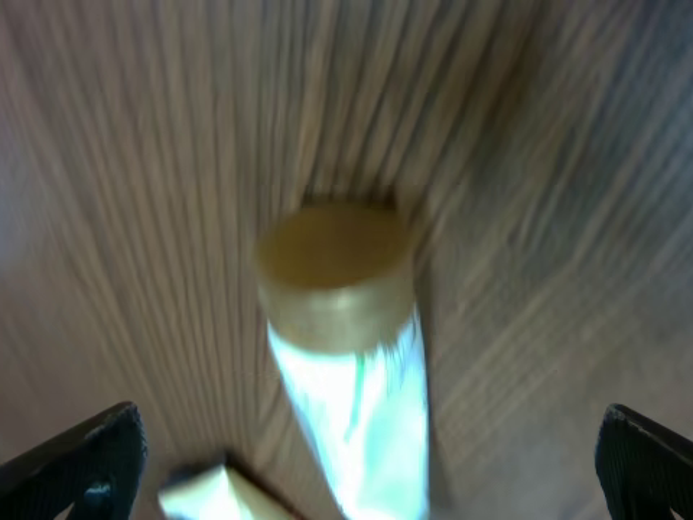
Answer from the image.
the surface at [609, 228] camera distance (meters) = 0.131
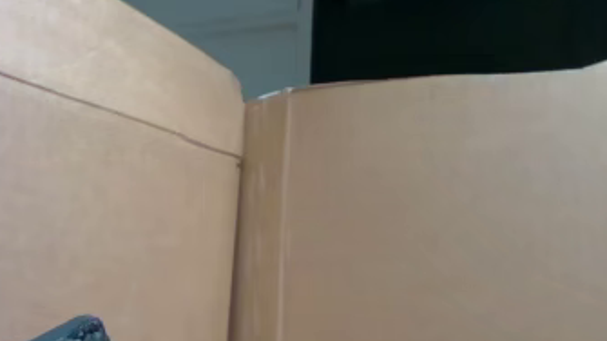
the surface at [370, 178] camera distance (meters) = 0.873
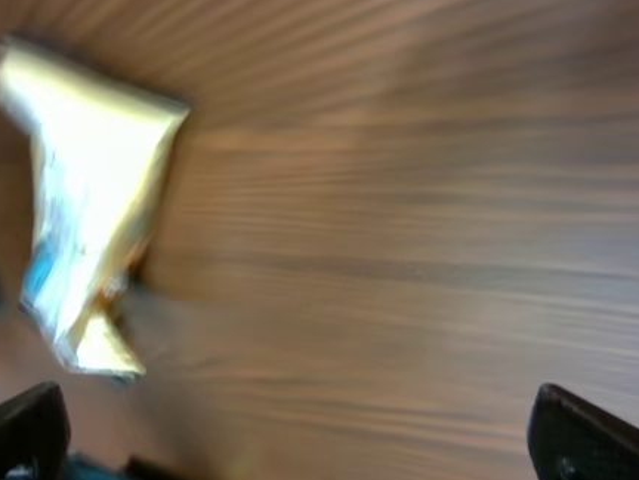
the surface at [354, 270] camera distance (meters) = 0.245
